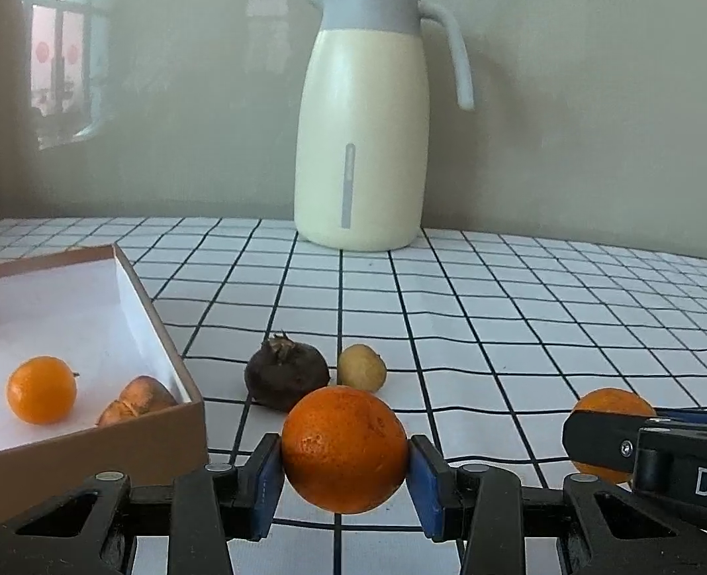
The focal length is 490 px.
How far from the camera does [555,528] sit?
0.09 metres

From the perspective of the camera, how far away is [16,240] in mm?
476

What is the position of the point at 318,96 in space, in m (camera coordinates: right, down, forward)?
(-0.032, -0.183, 0.445)

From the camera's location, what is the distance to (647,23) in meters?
0.51

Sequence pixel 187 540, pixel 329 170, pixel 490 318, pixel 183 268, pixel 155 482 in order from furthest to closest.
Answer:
pixel 329 170 → pixel 183 268 → pixel 490 318 → pixel 155 482 → pixel 187 540

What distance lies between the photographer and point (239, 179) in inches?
23.22

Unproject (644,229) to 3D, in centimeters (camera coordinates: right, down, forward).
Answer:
(41.4, -9.0, 61.4)

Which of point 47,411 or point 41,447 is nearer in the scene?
point 41,447

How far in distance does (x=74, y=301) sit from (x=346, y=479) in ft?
0.91

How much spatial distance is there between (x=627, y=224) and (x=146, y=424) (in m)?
0.66

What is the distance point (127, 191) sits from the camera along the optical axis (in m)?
0.59

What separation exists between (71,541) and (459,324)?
1.036 ft

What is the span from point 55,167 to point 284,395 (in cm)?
55.1

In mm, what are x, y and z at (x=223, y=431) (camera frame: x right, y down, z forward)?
(-63, 69, 224)

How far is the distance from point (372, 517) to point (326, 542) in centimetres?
2.3

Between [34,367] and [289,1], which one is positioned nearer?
[34,367]

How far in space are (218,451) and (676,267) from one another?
59.8cm

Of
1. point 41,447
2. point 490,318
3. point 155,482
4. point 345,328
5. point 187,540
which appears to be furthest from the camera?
point 490,318

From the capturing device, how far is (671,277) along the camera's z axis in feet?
1.64

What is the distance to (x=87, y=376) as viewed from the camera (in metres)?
0.25

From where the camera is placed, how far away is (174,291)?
0.37m

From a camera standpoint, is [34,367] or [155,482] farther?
[34,367]

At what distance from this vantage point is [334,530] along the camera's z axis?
0.17 metres
